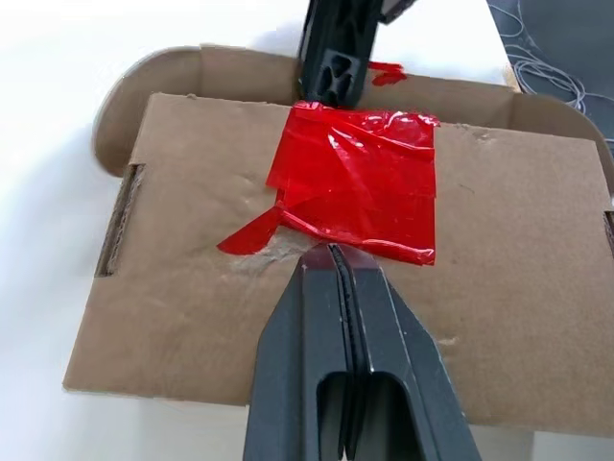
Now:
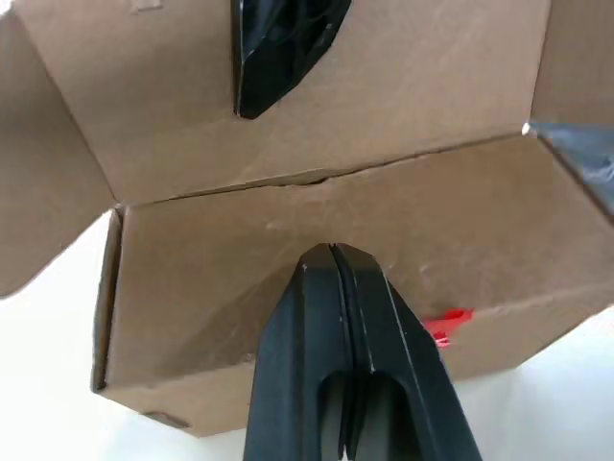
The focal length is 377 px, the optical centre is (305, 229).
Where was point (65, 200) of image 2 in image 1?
out of view
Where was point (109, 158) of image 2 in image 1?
out of view
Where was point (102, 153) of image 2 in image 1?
out of view
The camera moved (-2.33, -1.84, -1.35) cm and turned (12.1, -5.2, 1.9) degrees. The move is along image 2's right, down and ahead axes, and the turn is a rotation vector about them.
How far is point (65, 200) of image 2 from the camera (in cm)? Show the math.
Same point in image 1: out of view, so can't triangulate
Depth ≈ 10.0 cm
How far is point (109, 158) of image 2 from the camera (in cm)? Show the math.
Same point in image 1: out of view, so can't triangulate
Depth ≈ 10.8 cm
